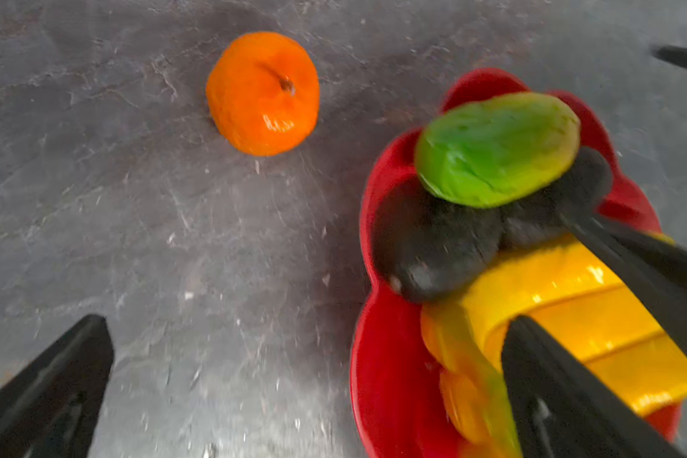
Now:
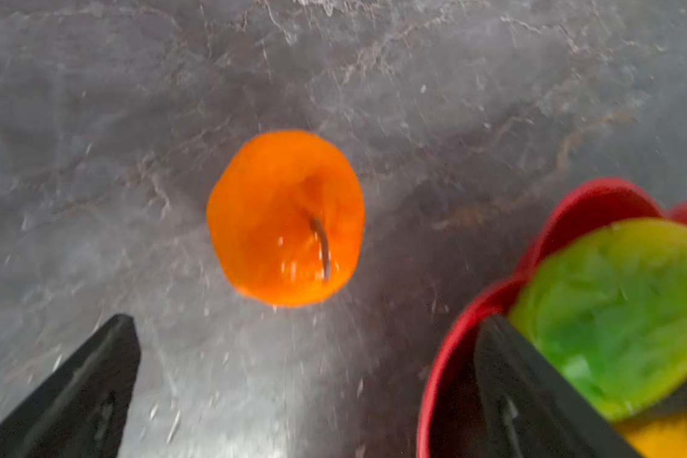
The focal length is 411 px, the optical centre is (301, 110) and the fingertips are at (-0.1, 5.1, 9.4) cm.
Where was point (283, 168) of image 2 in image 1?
[260, 49]
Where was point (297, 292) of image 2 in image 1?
[274, 140]
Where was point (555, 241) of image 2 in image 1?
[452, 104]
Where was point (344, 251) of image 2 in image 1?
[306, 110]
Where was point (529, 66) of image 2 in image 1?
[444, 9]
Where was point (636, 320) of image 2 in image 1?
[497, 130]
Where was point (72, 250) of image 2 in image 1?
[107, 120]
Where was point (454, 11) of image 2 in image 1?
out of view
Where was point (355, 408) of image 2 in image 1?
[320, 247]
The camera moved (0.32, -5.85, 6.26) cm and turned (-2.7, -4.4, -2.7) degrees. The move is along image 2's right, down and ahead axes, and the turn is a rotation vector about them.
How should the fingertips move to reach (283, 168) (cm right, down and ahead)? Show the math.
Same point in image 1: (260, 49)
Lens distortion: small
With the camera's turn undone = (260, 49) rotated by (2.7, 4.4, 2.7) degrees = (295, 28)
Shift in y = 28 - 168 = -140 px
Pixels from centre = 28 - 110 = -82 px
Depth = (focal length × move down - pixels from centre × move ahead) / shift = (411 × (-5.85) - (-82) × 6.26) / (-140) = (-2404.35 - (-513.32)) / (-140) = -1891.03 / (-140) = 13.5 cm
Right of the camera = (x - centre x) × depth / focal length = (283 - 301) × 13.5 / 411 = -0.6 cm
Down from the camera = (y - centre y) × depth / focal length = (168 - 110) × 13.5 / 411 = 1.9 cm
Offset = (right, down, depth) - fingertips = (-0.6, 1.9, 13.5) - (-0.1, 5.1, 9.4) = (-0.5, -3.2, 4.1) cm
Is that point where the fingertips would close? no
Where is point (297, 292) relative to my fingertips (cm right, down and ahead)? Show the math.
Same point in image 1: (274, 140)
Lens distortion: small
With the camera's turn undone = (274, 140) rotated by (2.7, 4.4, 2.7) degrees = (305, 120)
Shift in y = 120 - 292 = -172 px
Pixels from centre = 120 - 110 = 10 px
Depth = (focal length × move down - pixels from centre × move ahead) / shift = (411 × (-5.85) - 10 × 6.26) / (-172) = (-2404.35 - 62.6) / (-172) = -2466.95 / (-172) = 14.3 cm
Right of the camera ≈ -0.1 cm
Down from the camera ≈ 5.9 cm
Offset = (right, down, depth) - fingertips = (-0.1, 5.9, 14.3) - (-0.1, 5.1, 9.4) = (0.0, 0.8, 4.9) cm
Is that point where the fingertips would close? no
